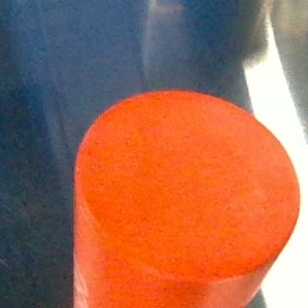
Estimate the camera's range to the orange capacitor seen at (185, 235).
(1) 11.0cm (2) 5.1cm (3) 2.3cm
(1) 11.0cm

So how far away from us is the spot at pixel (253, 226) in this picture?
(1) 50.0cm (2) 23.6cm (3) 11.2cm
(3) 11.2cm

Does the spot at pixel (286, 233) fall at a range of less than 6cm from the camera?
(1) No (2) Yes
(1) No

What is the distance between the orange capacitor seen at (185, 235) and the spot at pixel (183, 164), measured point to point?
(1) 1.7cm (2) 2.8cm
(1) 1.7cm

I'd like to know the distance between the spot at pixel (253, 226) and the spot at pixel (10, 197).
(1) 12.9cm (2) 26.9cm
(1) 12.9cm

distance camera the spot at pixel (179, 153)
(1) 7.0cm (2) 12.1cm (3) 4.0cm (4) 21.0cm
(2) 12.1cm

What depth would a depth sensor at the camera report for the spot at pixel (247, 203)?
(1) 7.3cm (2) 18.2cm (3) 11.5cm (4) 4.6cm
(3) 11.5cm

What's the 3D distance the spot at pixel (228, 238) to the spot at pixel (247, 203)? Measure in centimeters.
0.9cm

